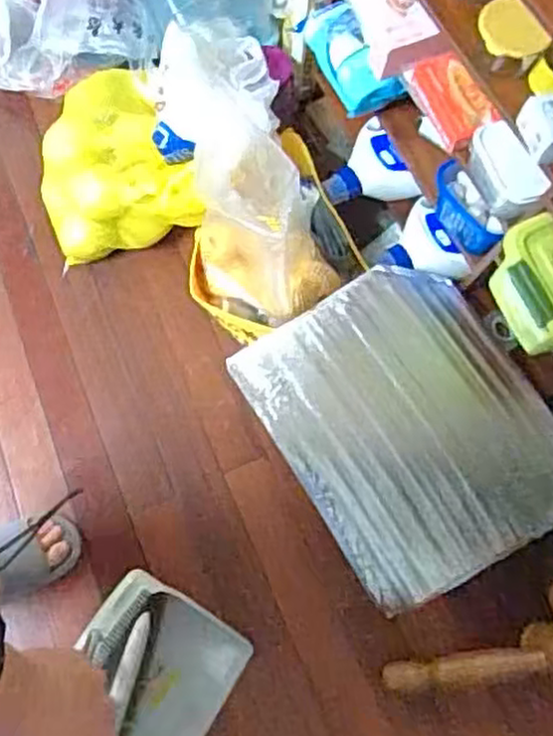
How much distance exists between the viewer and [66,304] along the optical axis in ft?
5.17

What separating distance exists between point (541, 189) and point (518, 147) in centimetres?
7.1

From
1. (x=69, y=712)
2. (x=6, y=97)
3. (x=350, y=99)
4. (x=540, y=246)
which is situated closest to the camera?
(x=69, y=712)

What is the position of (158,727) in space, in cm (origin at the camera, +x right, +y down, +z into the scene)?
(-20.0, 58.6, 131.2)

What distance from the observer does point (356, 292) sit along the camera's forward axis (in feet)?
4.19

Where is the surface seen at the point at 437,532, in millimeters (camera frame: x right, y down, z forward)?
(258, 258, 1258)

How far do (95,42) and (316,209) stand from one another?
24.44 inches

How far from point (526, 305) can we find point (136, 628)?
0.80 meters

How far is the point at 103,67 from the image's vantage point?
1.51 metres

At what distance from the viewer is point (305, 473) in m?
1.22

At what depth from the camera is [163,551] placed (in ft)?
4.90

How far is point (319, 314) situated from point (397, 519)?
1.151ft

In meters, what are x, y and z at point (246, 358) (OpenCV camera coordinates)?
(-0.052, -0.022, 1.237)

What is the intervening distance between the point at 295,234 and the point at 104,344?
1.646ft

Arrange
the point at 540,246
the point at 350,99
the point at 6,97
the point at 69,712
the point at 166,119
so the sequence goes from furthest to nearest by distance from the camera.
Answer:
the point at 6,97 > the point at 166,119 > the point at 350,99 > the point at 540,246 > the point at 69,712

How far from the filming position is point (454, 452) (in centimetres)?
130.7

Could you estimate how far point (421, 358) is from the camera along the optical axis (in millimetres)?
1329

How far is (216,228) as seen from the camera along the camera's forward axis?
1298mm

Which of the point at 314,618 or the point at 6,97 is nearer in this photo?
the point at 314,618

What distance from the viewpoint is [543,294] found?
3.292ft

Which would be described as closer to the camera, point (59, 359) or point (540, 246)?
point (540, 246)

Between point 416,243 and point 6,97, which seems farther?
point 6,97

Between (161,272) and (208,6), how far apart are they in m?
0.65
